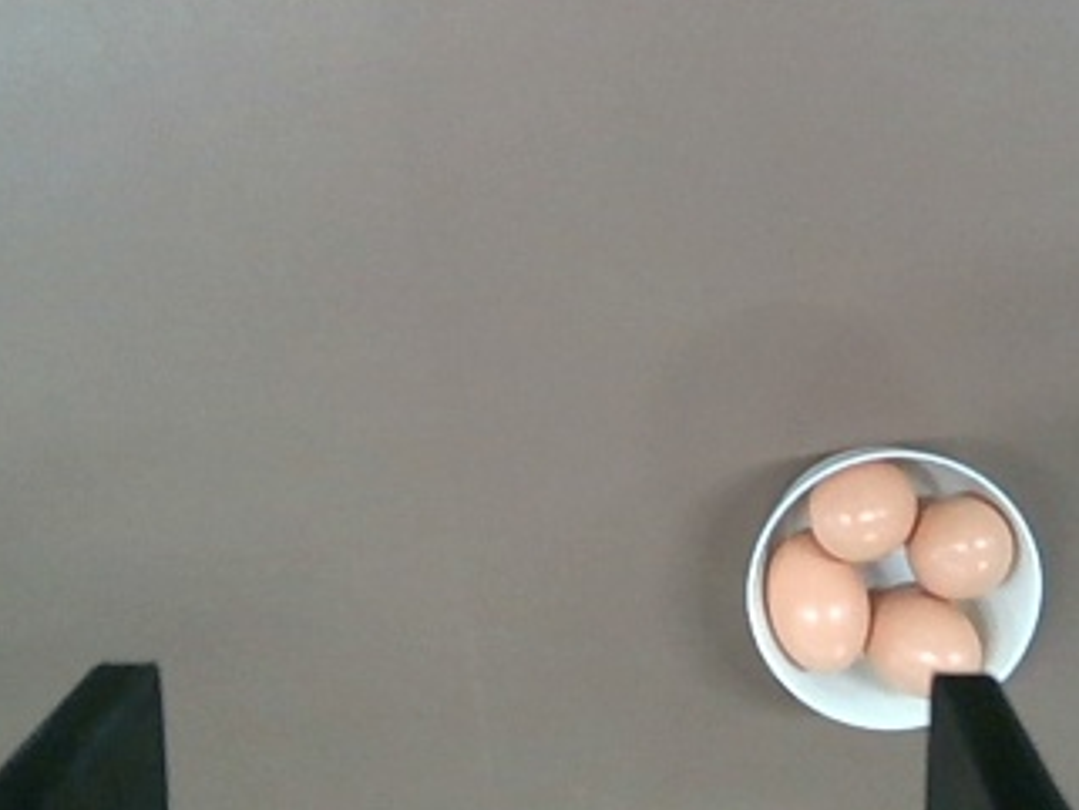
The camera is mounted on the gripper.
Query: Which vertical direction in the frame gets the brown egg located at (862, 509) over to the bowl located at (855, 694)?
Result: Down
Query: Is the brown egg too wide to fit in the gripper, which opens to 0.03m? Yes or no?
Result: Yes
